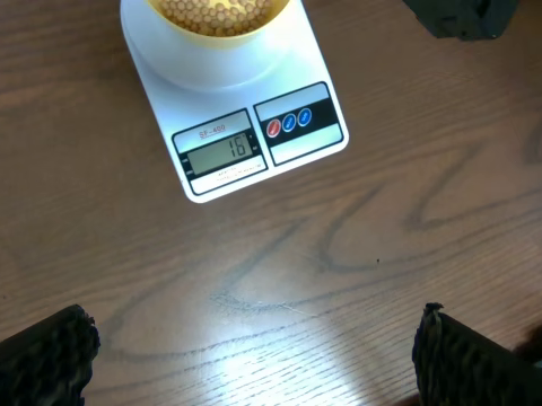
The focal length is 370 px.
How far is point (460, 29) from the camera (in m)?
0.140
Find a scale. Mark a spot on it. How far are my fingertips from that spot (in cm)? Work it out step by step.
Where the fingertips would meet: pixel (255, 333), depth ≈ 9.5 cm
Scale: pixel (242, 97), depth ≈ 30.7 cm
Ahead = object depth - fingertip depth = 30.7 - 9.5 = 21.2 cm
Right of the fingertips ≈ -1.3 cm
Down from the fingertips ≈ -12.3 cm
Total distance = sqrt(ahead^2 + right^2 + down^2) = sqrt(21.2^2 + (-1.3)^2 + (-12.3)^2) = 24.5 cm
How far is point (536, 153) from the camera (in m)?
0.360
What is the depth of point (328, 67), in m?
0.339
